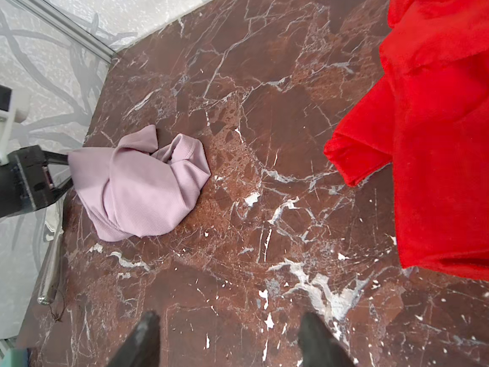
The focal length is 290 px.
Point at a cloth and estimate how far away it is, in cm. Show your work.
Location: (139, 191)
Edges: (83, 204), (206, 162)
Size in pixels = √((206 − 83)² + (204 − 162)²) = 130 px
Physical size ≈ 19.4 cm
Distance = focal length × physical size / size in pixels = 290 × 19.4 / 130 = 43.3 cm
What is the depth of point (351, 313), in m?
0.244
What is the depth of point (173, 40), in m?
0.608
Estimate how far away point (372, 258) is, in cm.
24.8
